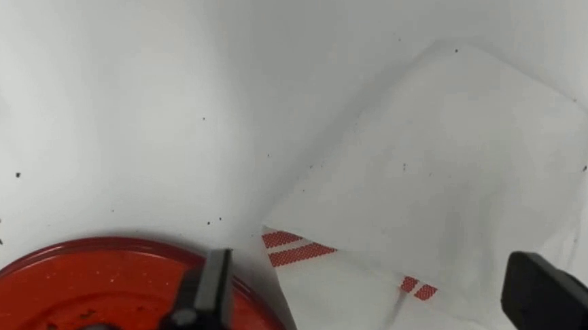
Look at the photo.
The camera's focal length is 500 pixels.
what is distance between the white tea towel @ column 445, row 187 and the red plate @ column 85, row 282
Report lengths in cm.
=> 24.9 centimeters.
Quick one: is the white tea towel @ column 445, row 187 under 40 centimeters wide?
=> Yes.
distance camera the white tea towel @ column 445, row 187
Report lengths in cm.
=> 33.9 centimeters.
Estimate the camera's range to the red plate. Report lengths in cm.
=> 32.8 centimeters.
